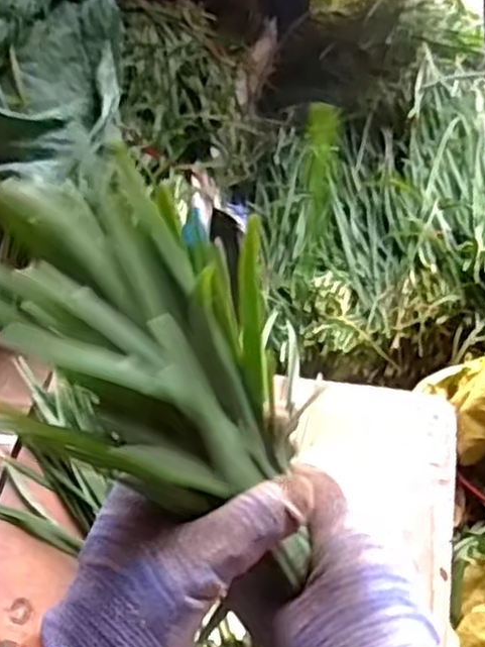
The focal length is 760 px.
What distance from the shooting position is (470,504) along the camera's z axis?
2.702 feet

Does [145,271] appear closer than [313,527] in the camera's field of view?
Yes

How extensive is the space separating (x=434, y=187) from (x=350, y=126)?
246mm

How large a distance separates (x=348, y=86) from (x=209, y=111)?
13.84 inches

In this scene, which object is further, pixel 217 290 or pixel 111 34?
pixel 111 34

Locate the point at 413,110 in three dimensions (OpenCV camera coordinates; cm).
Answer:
(27.7, -33.3, 130.7)

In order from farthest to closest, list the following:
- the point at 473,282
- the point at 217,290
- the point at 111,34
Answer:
the point at 111,34, the point at 473,282, the point at 217,290

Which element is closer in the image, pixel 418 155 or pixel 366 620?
pixel 366 620

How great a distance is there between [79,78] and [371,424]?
720 millimetres

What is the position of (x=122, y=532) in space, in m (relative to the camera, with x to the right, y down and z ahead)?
(-0.050, 0.087, 0.306)

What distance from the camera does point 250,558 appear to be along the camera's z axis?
11.73 inches

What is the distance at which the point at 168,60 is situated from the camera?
1.359 meters

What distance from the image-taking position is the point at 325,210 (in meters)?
1.272

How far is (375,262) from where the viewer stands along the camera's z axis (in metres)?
1.194

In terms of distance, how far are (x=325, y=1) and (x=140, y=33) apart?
2.445ft

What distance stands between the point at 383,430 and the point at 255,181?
2.191 ft

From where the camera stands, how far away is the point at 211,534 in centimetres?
29.6

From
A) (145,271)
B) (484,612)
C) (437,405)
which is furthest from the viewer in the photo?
(437,405)

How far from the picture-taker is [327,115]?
1413 mm

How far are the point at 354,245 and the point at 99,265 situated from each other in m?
0.986

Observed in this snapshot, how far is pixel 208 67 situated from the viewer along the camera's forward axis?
1.374 m

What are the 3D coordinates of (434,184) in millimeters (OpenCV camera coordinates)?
(291, -203, 1209)

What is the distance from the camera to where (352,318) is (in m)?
1.106
